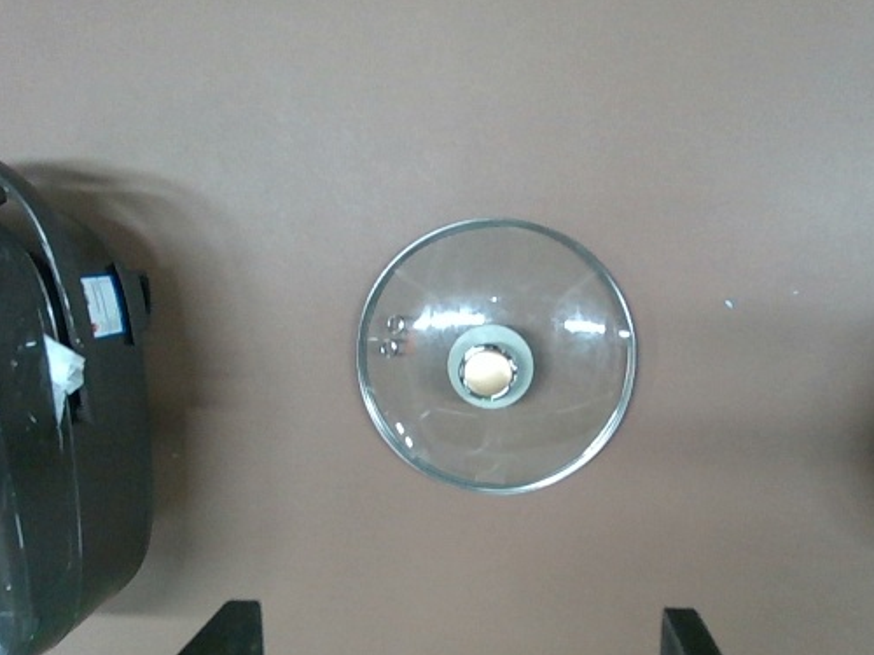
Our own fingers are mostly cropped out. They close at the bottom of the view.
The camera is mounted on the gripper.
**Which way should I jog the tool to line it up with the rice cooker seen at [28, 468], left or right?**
left

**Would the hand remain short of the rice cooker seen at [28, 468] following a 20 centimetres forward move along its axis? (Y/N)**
Y

